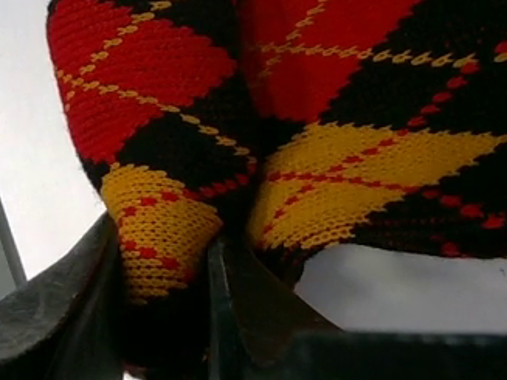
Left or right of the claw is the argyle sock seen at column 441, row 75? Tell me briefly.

Pretty sure it's right.

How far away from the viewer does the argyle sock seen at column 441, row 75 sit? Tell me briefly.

11.5 centimeters or so.

